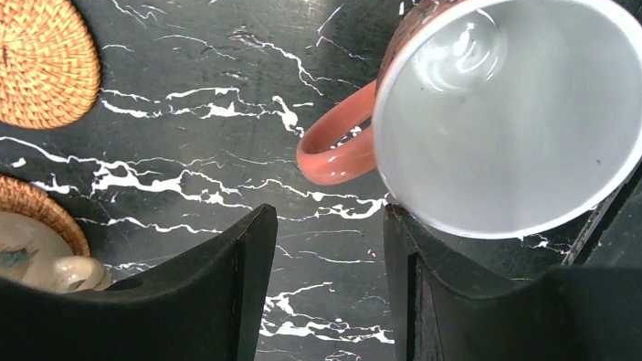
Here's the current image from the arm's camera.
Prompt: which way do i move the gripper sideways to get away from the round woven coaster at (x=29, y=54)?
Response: Right

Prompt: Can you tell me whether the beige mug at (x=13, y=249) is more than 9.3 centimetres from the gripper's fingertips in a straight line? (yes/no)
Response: Yes

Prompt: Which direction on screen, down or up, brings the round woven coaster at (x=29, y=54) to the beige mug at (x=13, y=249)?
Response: Down

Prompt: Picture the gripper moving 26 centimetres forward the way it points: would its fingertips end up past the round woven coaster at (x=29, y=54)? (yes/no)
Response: Yes

